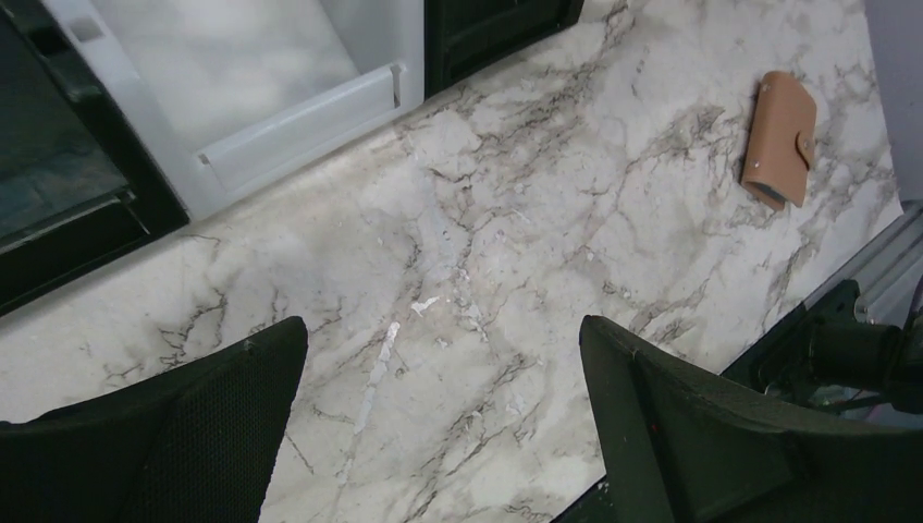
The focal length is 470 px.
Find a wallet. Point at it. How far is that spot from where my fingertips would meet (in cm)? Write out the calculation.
Where the fingertips would meet: at (442, 326), depth ≈ 14.9 cm
Wallet: at (779, 147), depth ≈ 41.2 cm
Forward = object depth - fingertip depth = 41.2 - 14.9 = 26.3 cm
Right of the fingertips ≈ 28.4 cm
Down from the fingertips ≈ -12.4 cm
Straight-line distance = √(forward² + right² + down²) = √(26.3² + 28.4² + (-12.4)²) = 40.6 cm
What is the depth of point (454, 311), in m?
0.282
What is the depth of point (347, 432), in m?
0.251
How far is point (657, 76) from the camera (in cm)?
36.4
